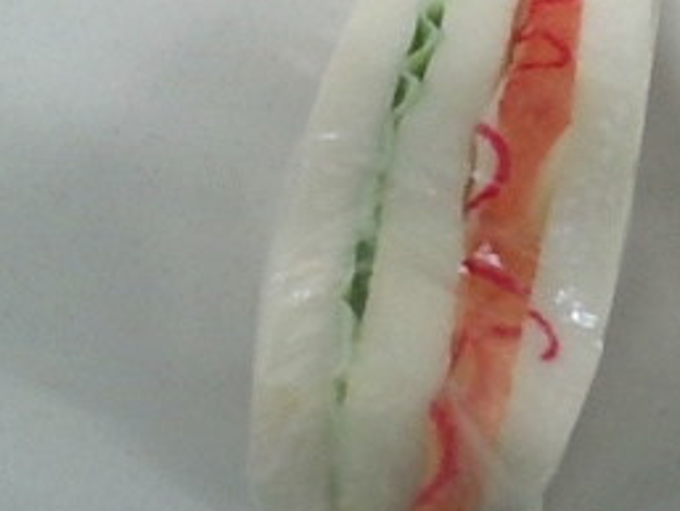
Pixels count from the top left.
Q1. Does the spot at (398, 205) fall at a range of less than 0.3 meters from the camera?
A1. yep

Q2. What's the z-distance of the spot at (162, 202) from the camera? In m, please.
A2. 0.228 meters

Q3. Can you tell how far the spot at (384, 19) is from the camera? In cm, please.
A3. 15.5 centimeters

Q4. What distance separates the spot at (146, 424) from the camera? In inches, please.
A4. 9.8 inches

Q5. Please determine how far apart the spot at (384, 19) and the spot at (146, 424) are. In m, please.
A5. 0.129 meters

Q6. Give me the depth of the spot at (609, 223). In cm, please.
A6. 13.5 centimeters

